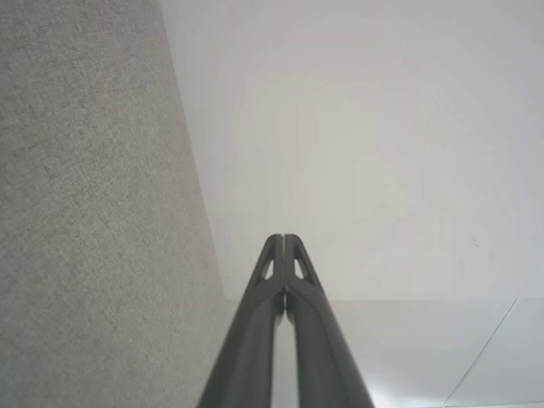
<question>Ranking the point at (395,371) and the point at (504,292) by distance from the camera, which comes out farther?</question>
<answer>the point at (395,371)</answer>
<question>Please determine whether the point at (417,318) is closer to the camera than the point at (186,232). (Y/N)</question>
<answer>N</answer>
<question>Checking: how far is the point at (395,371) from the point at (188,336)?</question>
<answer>64.7 cm</answer>
